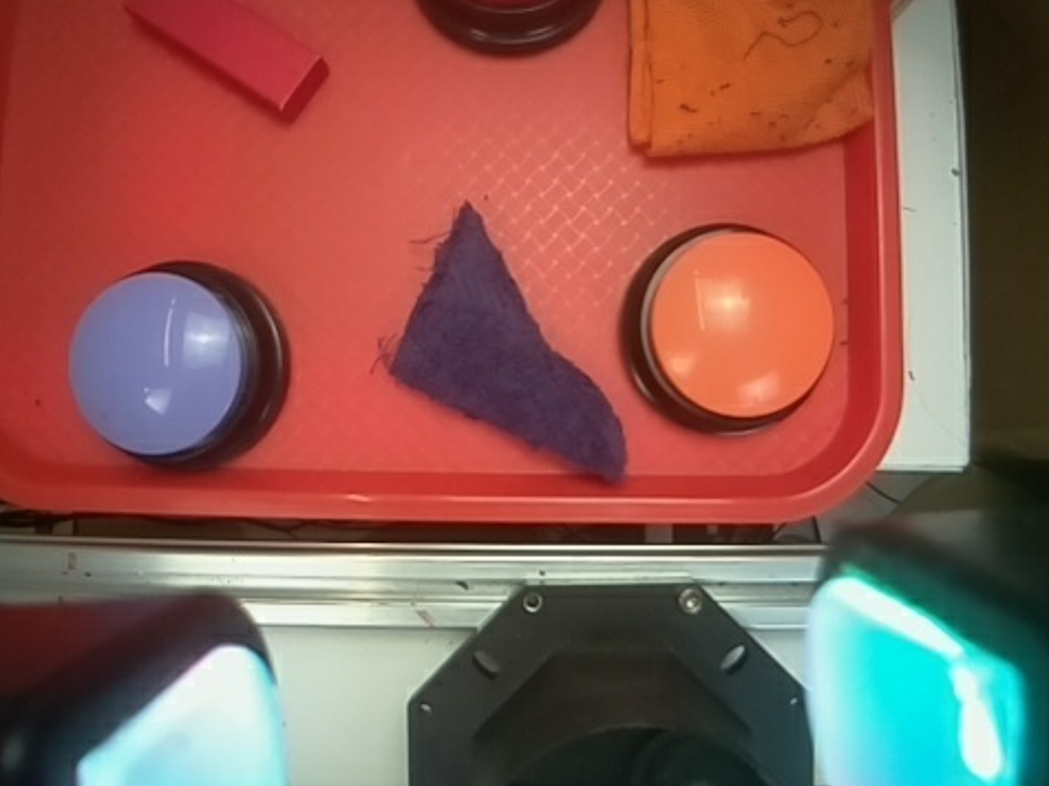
Please tell me the depth of the lavender-blue button seen at (171, 363) as seen from the camera. Give it in m. 0.264 m
Find a folded orange cloth. Give the pixel, then the depth in m. (743, 20), 0.288 m
Check whether the camera can see an orange button. yes
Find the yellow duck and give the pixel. I can't spot any yellow duck.
